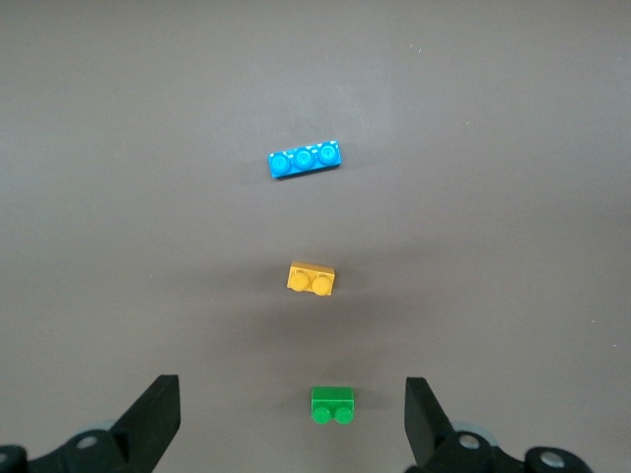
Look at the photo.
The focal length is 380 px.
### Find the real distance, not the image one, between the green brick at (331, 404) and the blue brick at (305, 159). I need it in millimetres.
355 millimetres

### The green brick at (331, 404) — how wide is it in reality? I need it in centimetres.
6.4 centimetres

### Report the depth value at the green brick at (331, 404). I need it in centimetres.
56.1 centimetres

